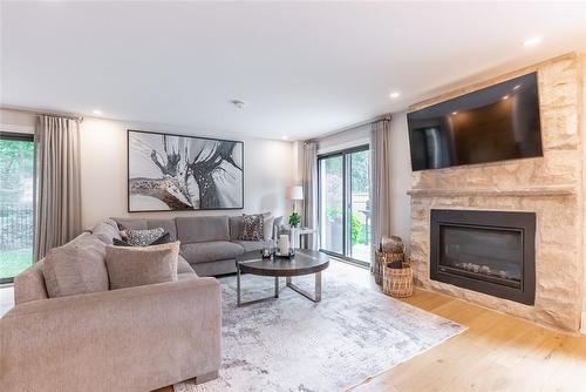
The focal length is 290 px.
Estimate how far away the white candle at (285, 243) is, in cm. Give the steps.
Edges: (284, 234), (284, 255)
True size ~ 24.0 cm
Size in pixels = 255 - 234 = 21 px
Depth = focal length * true size / size in pixels = 290 * 24.0 / 21 = 331.4 cm
